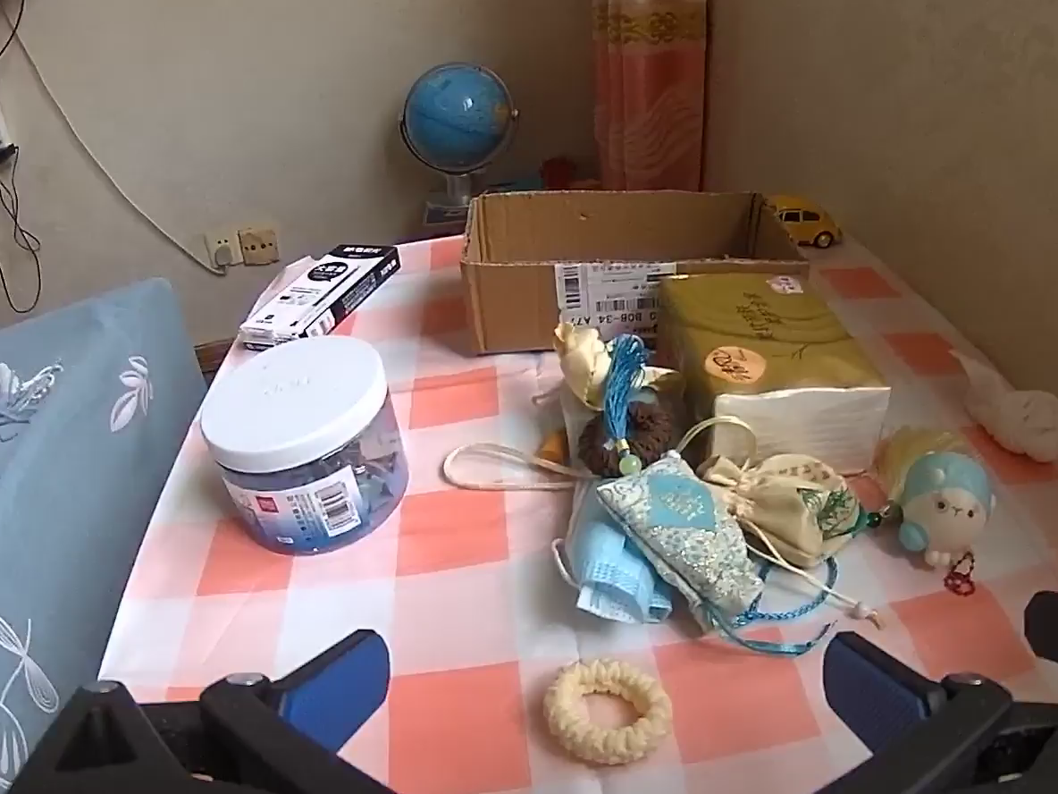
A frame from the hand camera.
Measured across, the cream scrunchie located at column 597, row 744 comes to 4.5 centimeters.
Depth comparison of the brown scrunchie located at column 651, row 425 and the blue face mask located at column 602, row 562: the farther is the brown scrunchie.
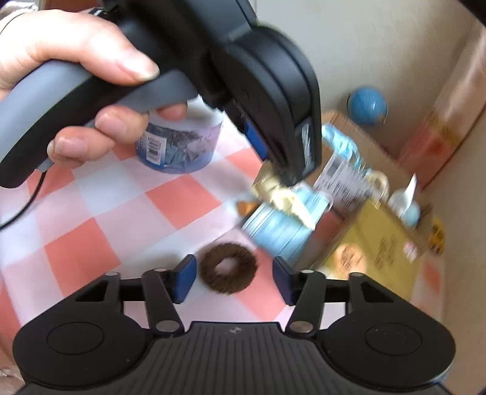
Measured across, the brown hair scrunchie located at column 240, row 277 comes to 4.5 centimeters.
